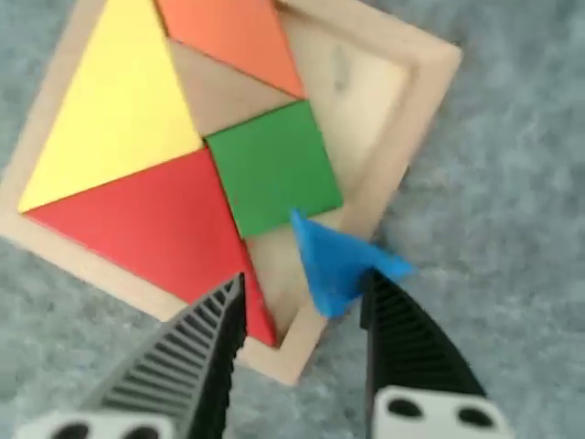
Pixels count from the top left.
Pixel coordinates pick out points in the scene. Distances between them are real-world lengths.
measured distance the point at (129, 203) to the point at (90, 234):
17mm
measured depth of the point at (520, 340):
135mm
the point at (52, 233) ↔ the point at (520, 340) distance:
157mm
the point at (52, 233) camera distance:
138mm
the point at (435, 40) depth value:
124mm
